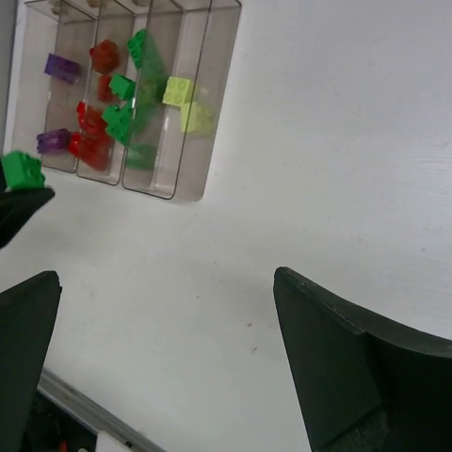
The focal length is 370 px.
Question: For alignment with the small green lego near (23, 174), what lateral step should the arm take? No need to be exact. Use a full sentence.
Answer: The TCP must translate sideways to align with the small green lego near (23, 174), by 131 mm left.

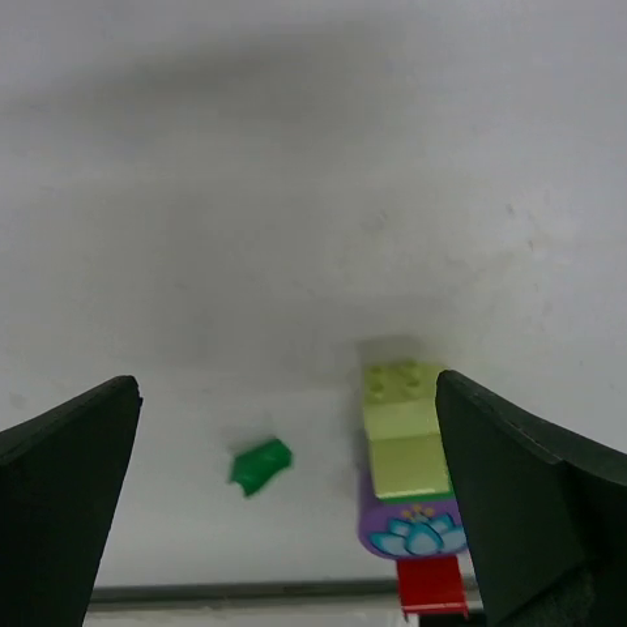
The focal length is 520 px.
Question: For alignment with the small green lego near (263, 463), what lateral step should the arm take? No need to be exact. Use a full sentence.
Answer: The TCP must translate sideways to align with the small green lego near (263, 463), by 17 mm left.

